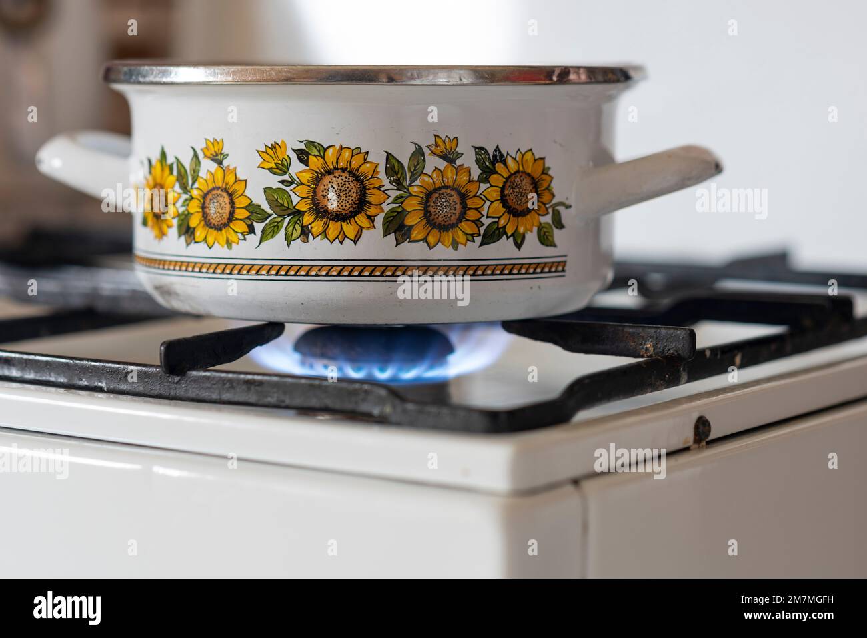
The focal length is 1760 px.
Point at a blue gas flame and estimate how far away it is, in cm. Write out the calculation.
Pixel: (395, 365)
Opposite edges: (257, 363), (507, 344)
Apparent span = sqrt((507 - 257)^2 + (363 - 344)^2) = 251 px
True span: about 11.1 cm
Distance = focal length * true span / apparent span = 1760 * 11.1 / 251 = 77.8 cm
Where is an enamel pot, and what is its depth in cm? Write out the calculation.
Pixel: (369, 187)
Opposite edges: (42, 167), (718, 172)
Apparent span = sqrt((718 - 42)^2 + (172 - 167)^2) = 676 px
True span: about 27.0 cm
Distance = focal length * true span / apparent span = 1760 * 27.0 / 676 = 70.3 cm
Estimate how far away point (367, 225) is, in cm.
69.0
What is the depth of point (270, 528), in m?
0.654
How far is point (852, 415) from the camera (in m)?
0.771
